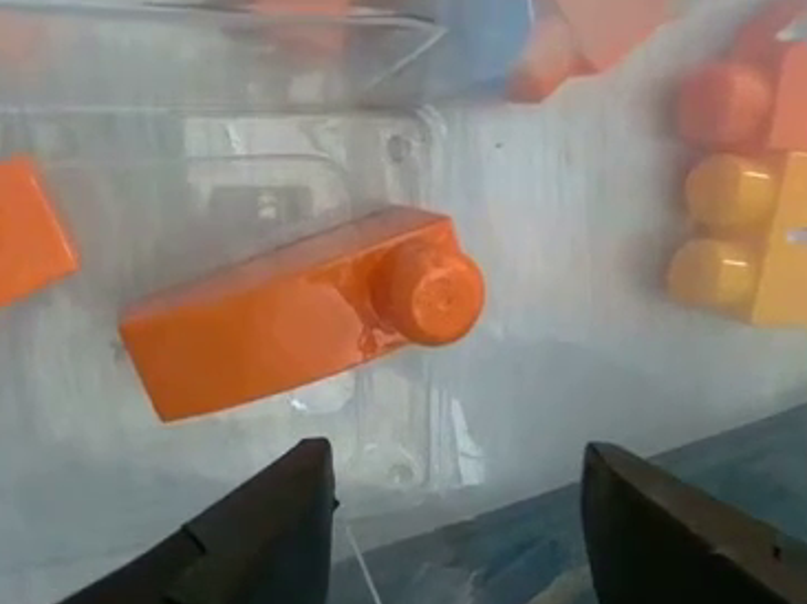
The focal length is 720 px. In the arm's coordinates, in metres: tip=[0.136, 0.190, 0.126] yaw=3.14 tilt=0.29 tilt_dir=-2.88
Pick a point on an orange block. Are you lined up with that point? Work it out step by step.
Orange block: pixel (371, 287)
Where the gripper would land: (341, 330)
Gap right in the picture ≈ 0.009 m
Gap up in the picture ≈ 0.010 m
Picture right, in the arm's axes = (cos(yaw), sin(yaw)) = (cos(3.14), sin(3.14)) = (-1.000, 0.002)
Picture up, in the arm's axes = (-sin(yaw), cos(yaw)) = (-0.002, -1.000)
Move = gap right × picture right + gap up × picture up = 0.009 × (-1.000, 0.002) + 0.010 × (-0.002, -1.000) = (-0.009, -0.010) m
New position = tip + move = (0.136, 0.190) + (-0.009, -0.010) = (0.127, 0.180) m
Length of the move = √((-0.009)² + (-0.010)²) = 0.013 m
Lined up (within 0.02 m)? 0.013 < 0.02, so yes
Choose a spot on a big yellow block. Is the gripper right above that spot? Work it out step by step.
Big yellow block: pixel (744, 274)
Where the gripper would land: (341, 330)
Gap right in the picture ≈ 0.158 m
Gap up in the picture ≈ 0.002 m
Picture right, in the arm's axes = (cos(yaw), sin(yaw)) = (cos(3.14), sin(3.14)) = (-1.000, 0.002)
Picture up, in the arm's axes = (-sin(yaw), cos(yaw)) = (-0.002, -1.000)
Move = gap right × picture right + gap up × picture up = 0.158 × (-1.000, 0.002) + 0.002 × (-0.002, -1.000) = (-0.158, -0.002) m
New position = tip + move = (0.136, 0.190) + (-0.158, -0.002) = (-0.022, 0.188) m
Length of the move = √((-0.158)² + (-0.002)²) = 0.158 m
Lined up (within 0.02 m)? 0.158 ≥ 0.02, so no
